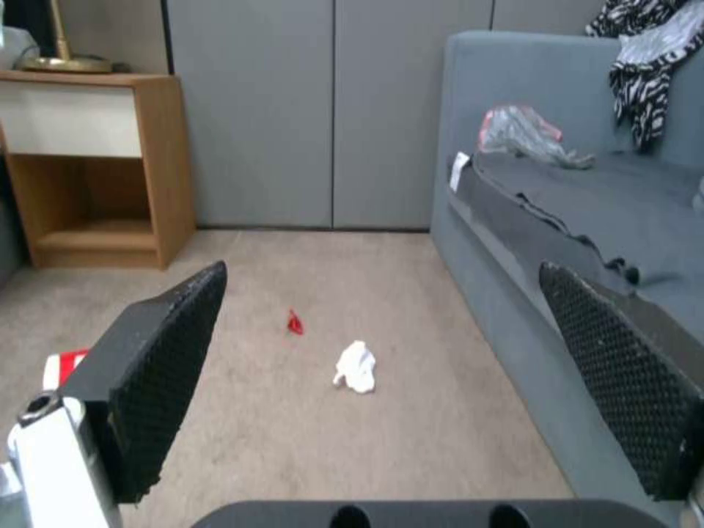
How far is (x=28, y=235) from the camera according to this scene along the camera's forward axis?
99.8 cm

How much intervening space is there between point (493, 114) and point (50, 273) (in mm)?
1318

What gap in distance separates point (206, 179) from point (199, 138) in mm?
110

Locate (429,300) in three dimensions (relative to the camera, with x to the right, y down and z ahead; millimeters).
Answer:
(220, 77, 1014)

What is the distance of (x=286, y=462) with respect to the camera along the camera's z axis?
59.0cm

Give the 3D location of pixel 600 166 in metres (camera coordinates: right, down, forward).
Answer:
(0.680, -0.198, 0.963)

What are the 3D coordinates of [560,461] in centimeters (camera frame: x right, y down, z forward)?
(36.2, 25.7, 61.2)

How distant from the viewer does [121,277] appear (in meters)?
1.03

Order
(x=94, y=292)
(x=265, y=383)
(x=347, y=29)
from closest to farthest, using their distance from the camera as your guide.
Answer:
1. (x=265, y=383)
2. (x=94, y=292)
3. (x=347, y=29)

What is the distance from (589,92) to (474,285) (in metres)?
0.63

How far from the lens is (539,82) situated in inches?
43.57

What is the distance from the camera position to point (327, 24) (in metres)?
1.16

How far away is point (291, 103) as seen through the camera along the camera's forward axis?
4.017 feet

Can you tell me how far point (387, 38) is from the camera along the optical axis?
118.3 cm

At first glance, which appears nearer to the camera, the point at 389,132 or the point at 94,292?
the point at 94,292

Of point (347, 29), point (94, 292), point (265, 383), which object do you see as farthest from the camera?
point (347, 29)

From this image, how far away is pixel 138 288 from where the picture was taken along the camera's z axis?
1002mm

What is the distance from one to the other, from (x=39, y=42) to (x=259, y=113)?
0.65 meters

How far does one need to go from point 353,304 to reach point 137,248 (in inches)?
26.37

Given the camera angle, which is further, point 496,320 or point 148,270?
point 148,270

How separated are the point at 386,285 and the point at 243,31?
0.76m

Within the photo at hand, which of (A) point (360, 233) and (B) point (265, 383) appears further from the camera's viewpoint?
(A) point (360, 233)

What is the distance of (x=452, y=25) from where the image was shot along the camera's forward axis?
1.18m
